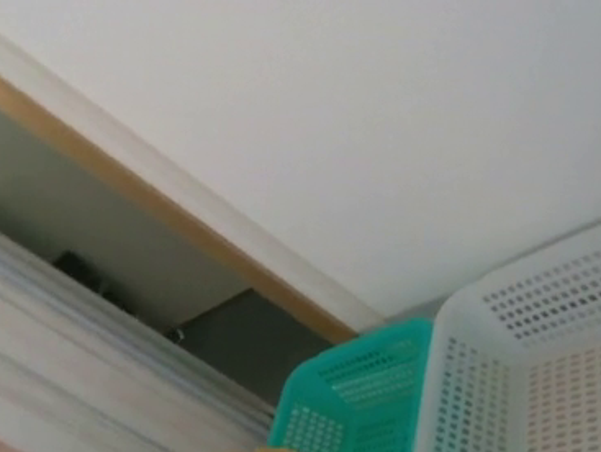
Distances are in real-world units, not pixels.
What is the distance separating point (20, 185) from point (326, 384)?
3.098m

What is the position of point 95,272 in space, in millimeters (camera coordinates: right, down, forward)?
(-1279, 292, 3937)

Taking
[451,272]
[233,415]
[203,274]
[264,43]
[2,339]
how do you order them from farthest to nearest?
[203,274]
[233,415]
[2,339]
[451,272]
[264,43]

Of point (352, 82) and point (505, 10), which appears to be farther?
point (352, 82)

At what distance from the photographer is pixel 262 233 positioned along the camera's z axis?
2.894ft

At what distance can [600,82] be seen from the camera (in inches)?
22.48

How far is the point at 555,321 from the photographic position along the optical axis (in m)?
0.679

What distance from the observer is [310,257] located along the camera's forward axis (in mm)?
889

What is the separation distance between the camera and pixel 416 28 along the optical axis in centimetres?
57.7

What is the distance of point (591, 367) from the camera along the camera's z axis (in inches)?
25.50

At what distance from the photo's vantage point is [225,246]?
90.7cm

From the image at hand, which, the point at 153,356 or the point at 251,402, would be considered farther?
the point at 251,402

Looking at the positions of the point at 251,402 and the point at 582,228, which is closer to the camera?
the point at 582,228

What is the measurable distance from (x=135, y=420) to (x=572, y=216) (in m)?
0.682

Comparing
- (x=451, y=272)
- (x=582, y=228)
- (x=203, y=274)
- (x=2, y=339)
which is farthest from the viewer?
(x=203, y=274)

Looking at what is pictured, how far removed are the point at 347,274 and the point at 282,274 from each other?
94 millimetres

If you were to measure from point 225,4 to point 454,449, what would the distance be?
0.477m

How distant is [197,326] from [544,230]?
3356mm

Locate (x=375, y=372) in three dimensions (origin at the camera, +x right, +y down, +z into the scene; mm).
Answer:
(95, 188, 828)

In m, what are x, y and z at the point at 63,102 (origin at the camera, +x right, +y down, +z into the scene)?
(-0.292, -0.152, 0.776)

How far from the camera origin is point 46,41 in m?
0.710

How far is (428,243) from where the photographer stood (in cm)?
79.6

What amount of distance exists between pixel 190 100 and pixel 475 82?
1.003 feet
